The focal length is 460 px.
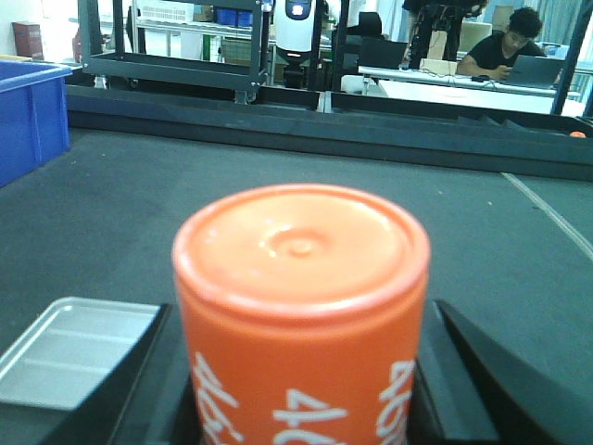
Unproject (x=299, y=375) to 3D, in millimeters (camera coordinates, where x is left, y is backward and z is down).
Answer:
(0, -77, 28)

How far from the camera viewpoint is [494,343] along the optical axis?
0.097 meters

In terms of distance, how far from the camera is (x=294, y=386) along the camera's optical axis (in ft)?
0.254

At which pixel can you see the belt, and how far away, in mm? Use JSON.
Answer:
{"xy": [140, 205], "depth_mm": 778}

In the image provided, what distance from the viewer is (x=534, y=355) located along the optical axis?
51.5cm

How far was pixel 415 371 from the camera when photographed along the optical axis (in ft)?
0.314

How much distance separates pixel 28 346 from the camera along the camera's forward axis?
45.6 centimetres

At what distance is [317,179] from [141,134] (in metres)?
0.484

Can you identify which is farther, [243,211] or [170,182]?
[170,182]

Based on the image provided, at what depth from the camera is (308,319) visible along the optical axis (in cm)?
7.2

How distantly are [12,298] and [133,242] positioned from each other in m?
0.173

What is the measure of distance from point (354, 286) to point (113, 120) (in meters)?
1.188

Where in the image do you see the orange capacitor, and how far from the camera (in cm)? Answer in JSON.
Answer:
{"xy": [301, 279], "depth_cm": 7.8}

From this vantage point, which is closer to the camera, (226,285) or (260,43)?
(226,285)

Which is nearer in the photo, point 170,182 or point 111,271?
point 111,271

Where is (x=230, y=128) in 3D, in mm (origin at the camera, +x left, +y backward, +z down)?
(168, -1126, -198)

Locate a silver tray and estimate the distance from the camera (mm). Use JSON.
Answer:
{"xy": [75, 348], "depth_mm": 460}

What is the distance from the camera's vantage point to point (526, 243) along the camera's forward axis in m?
0.774

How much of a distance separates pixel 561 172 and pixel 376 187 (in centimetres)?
48.8

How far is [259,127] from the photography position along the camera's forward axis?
1116mm
